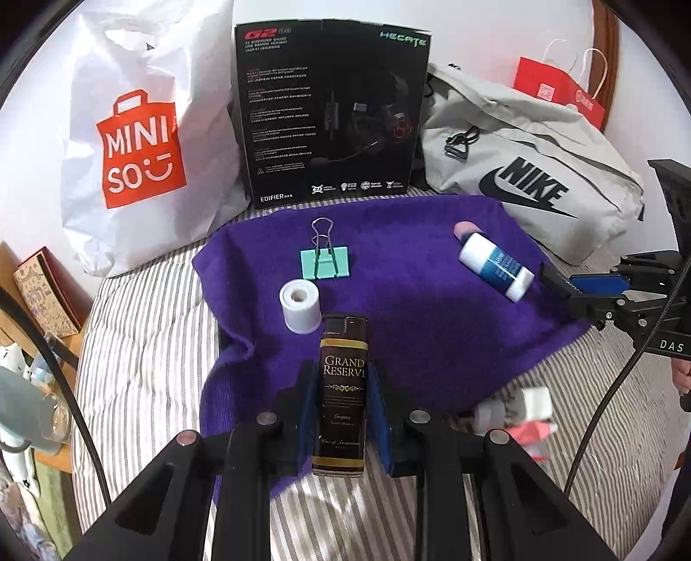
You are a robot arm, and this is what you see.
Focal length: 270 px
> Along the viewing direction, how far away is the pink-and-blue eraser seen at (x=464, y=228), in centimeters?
27.0 centimeters
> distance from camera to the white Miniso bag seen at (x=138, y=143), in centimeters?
14.0 centimeters
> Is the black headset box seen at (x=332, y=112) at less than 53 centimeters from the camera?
yes
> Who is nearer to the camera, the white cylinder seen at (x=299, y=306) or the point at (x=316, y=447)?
the point at (x=316, y=447)
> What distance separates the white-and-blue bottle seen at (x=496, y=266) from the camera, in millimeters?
220 millimeters
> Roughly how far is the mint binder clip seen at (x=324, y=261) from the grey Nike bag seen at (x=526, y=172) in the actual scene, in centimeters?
27.9 centimeters
